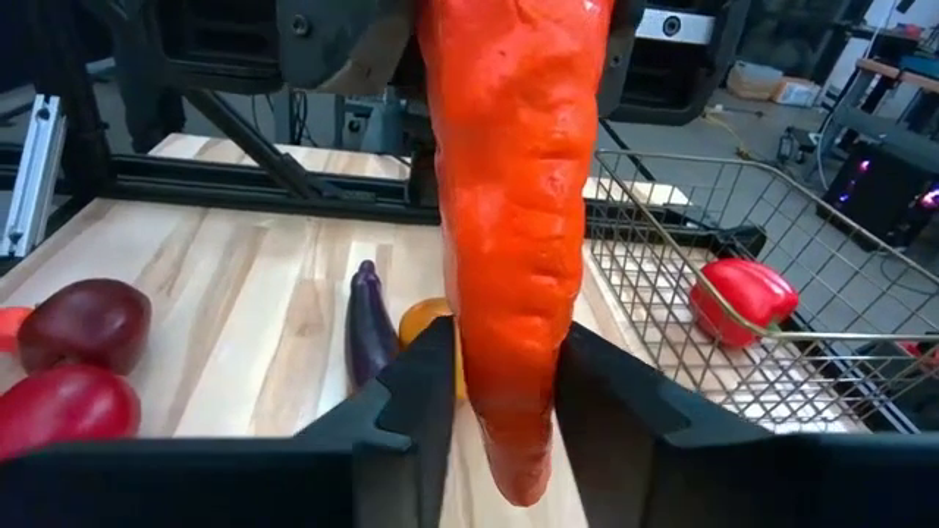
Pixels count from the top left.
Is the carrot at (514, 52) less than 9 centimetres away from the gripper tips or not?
yes
